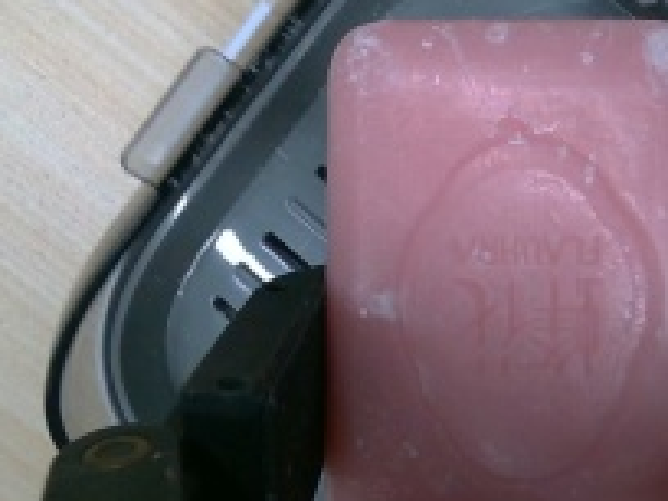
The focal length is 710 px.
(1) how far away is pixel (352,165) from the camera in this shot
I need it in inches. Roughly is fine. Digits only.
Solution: 4
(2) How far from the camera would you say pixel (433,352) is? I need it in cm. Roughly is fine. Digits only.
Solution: 9
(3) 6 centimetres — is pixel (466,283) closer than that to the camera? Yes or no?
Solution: no
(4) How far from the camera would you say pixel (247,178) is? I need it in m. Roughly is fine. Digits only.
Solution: 0.13
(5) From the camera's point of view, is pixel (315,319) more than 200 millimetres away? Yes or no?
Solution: no
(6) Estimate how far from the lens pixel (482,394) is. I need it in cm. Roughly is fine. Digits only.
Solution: 8
